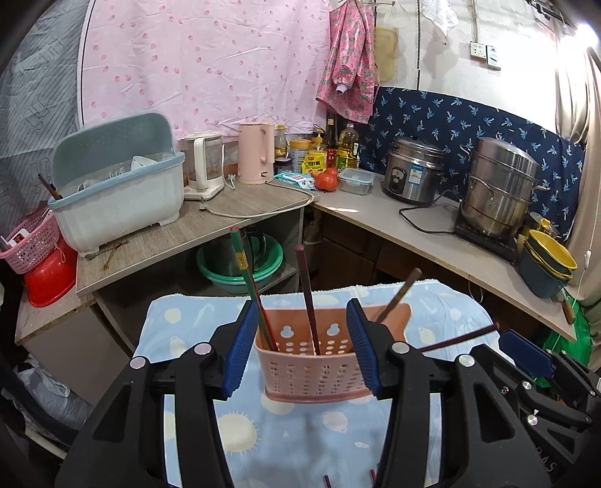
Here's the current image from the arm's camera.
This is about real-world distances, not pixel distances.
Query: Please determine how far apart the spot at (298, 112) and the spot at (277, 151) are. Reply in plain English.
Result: The 3D distance between the spot at (298, 112) and the spot at (277, 151) comes to 27.4 cm.
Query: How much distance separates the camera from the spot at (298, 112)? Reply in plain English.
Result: The estimated depth of the spot at (298, 112) from the camera is 109.3 cm.
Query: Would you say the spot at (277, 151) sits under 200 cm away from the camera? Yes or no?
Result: Yes.
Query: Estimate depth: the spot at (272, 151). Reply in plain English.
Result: Relative to the camera, the spot at (272, 151) sits at a depth of 83.1 cm.
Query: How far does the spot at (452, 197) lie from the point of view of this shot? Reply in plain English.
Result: In this image, the depth of the spot at (452, 197) is roughly 99.5 cm.
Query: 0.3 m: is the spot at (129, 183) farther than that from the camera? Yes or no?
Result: Yes.
